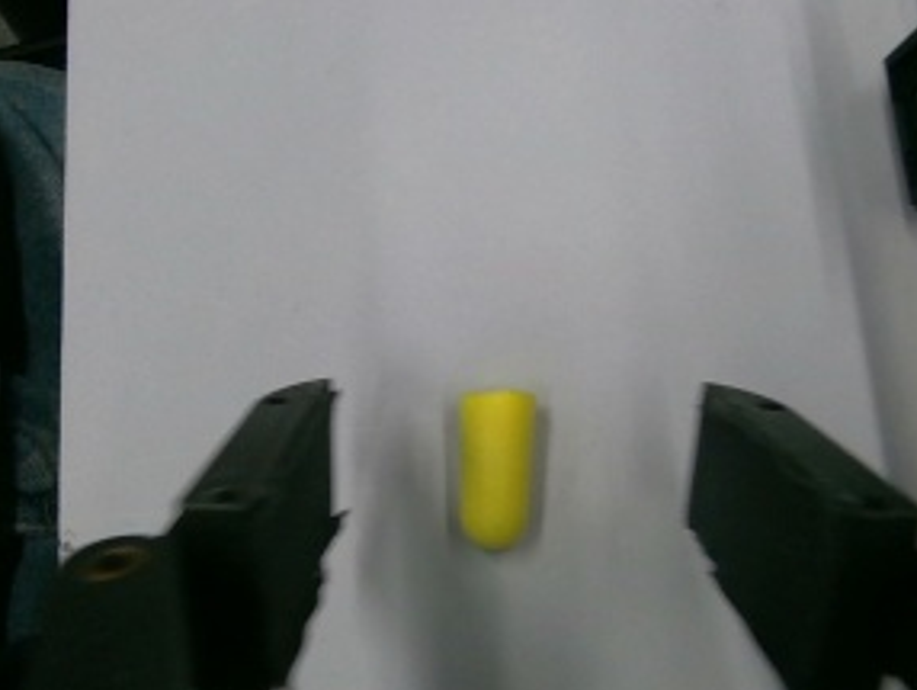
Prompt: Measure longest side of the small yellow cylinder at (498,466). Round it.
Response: 1 inch

